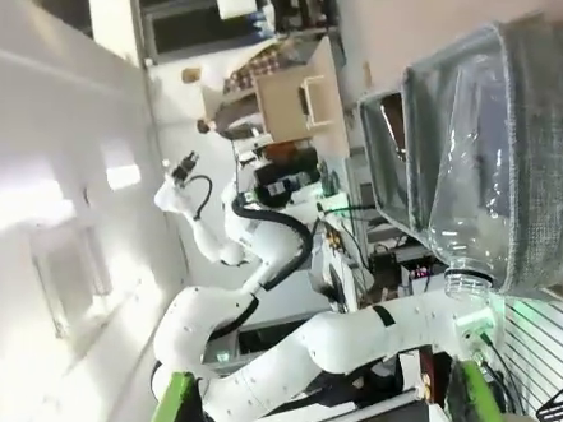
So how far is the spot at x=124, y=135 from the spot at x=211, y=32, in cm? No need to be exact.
Approximately 160 cm.

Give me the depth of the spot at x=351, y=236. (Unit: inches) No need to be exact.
Maybe 90 in.

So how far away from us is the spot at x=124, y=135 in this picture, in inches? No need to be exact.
Somewhere near 164 in.

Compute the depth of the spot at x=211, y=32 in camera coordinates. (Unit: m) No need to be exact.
Roughly 4.87 m.

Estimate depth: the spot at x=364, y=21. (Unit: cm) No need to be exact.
Its depth is about 96 cm.

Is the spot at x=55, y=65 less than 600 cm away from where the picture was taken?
yes

